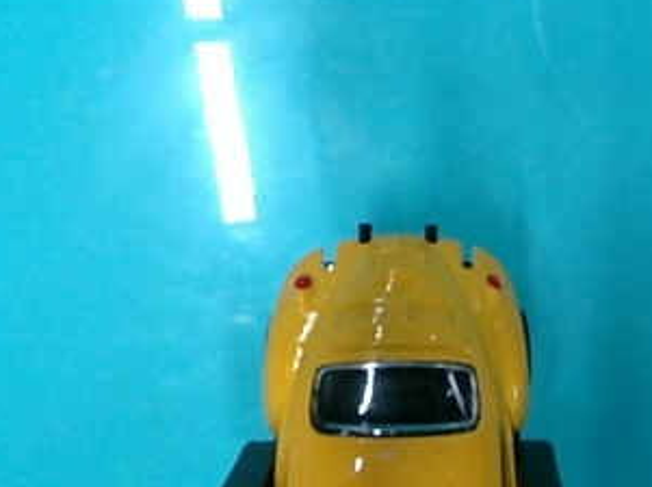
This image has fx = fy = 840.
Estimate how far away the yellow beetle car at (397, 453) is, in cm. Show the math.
True span ≈ 3.9 cm
Edges: (278, 453), (514, 453)
Span in the image = 514 − 278 = 236 px
Distance = focal length × true span / span in the image = 840 × 3.9 / 236 = 13.9 cm
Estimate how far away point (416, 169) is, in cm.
21.1
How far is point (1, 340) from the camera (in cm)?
21.2
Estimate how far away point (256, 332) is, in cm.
21.5
